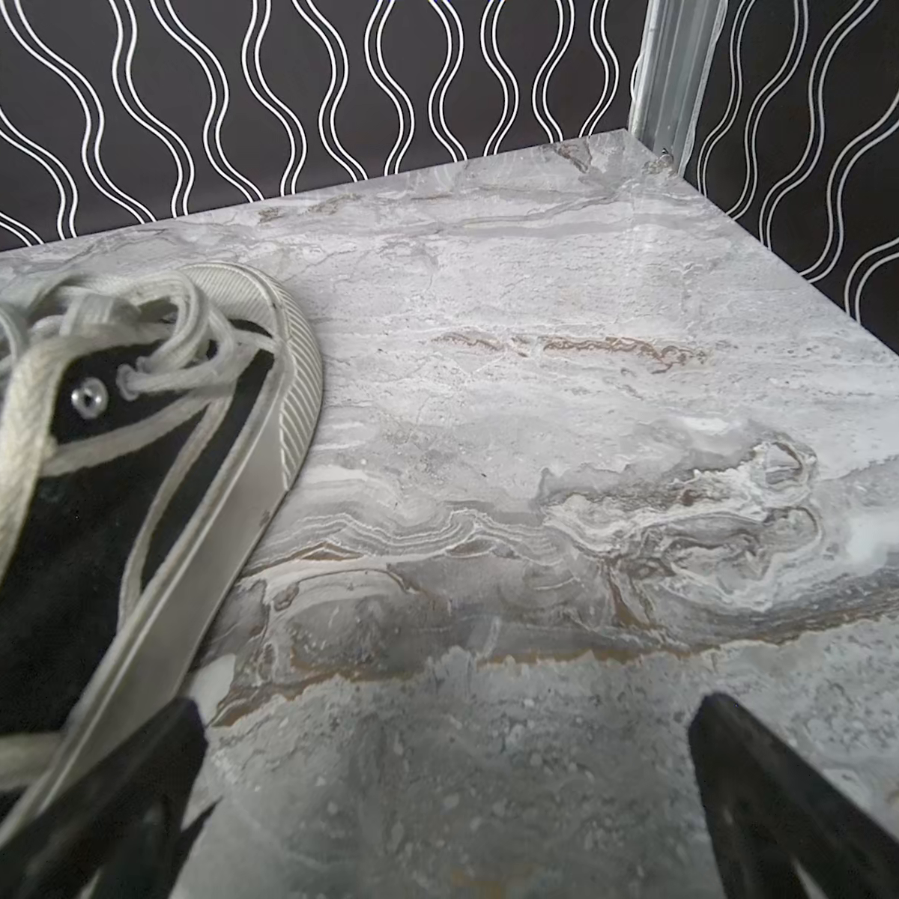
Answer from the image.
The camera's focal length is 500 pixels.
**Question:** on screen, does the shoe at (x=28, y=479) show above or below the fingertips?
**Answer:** above

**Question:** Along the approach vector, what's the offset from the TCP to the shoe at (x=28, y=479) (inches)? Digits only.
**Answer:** 1.3

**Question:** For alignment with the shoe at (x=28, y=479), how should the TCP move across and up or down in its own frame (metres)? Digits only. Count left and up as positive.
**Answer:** [0.095, 0.031]

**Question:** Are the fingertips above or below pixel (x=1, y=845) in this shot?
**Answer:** above

